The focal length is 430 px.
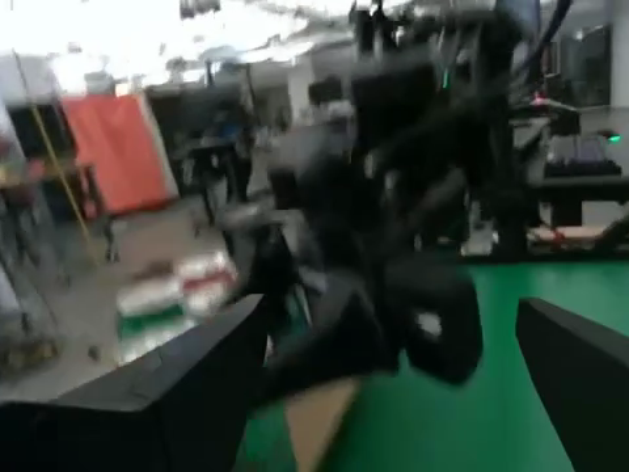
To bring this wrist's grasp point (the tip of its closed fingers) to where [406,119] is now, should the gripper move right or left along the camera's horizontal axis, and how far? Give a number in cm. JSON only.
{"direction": "right", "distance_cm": 3.4}

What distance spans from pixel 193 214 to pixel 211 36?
1873mm

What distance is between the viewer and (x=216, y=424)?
0.256ft

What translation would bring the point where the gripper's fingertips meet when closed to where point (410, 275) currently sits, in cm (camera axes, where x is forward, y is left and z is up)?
(7.7, -2.2, 0.2)

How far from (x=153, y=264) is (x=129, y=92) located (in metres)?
1.813

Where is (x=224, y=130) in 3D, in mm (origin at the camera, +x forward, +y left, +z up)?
(4377, 889, 1061)

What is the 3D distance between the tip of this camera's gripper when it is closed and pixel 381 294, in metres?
0.089

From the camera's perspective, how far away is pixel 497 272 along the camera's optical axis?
2.154 feet

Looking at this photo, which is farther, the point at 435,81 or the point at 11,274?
the point at 11,274

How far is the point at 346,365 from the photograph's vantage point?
0.202 meters

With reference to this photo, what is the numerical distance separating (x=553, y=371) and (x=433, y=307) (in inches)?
3.69

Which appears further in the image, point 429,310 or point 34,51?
point 34,51

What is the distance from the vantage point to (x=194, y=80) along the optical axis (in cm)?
456.6

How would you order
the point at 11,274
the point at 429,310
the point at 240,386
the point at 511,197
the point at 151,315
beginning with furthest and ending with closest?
the point at 11,274 → the point at 511,197 → the point at 151,315 → the point at 429,310 → the point at 240,386

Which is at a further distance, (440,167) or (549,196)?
(549,196)

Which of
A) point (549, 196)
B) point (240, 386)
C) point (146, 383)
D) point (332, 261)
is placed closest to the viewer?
point (146, 383)

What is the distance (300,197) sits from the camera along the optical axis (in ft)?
0.754

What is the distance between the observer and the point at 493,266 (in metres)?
0.680

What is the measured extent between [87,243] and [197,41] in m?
2.291

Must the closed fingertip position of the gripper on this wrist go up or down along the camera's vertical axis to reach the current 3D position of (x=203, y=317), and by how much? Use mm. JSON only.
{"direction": "down", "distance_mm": 39}

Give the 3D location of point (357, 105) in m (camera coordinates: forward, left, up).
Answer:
(0.260, -0.027, 0.080)

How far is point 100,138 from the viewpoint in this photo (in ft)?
14.685

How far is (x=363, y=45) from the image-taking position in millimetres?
1154

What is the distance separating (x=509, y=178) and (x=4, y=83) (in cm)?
482.9

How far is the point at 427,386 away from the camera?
0.441 meters

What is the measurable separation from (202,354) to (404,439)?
36.1 cm

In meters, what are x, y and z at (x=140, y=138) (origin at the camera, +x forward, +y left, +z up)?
(4.585, 1.786, 1.013)
